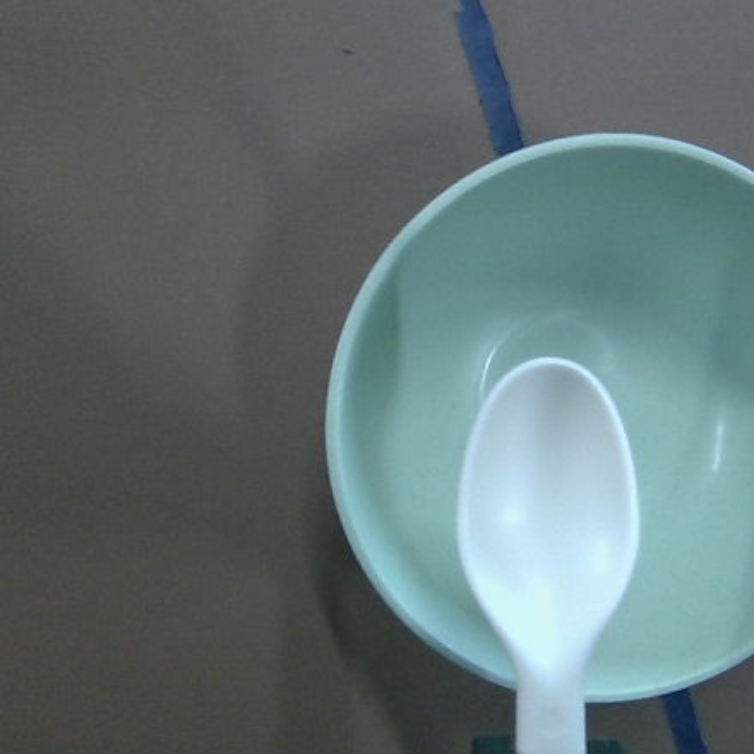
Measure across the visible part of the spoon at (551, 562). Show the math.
True size ≈ 3.2 cm
Opposite edges: (461, 562), (634, 562)
Size in pixels = 634 - 461 = 173 px
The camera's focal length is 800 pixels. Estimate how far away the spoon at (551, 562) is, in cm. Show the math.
Distance from the camera = focal length · true size / size in pixels = 800 · 3.2 / 173 = 14.8 cm
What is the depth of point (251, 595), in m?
0.236
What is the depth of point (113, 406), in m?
0.229
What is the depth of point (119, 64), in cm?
22.3
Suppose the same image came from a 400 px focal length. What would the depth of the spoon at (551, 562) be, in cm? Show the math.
Distance from the camera = focal length · true size / size in pixels = 400 · 3.2 / 173 = 7.4 cm
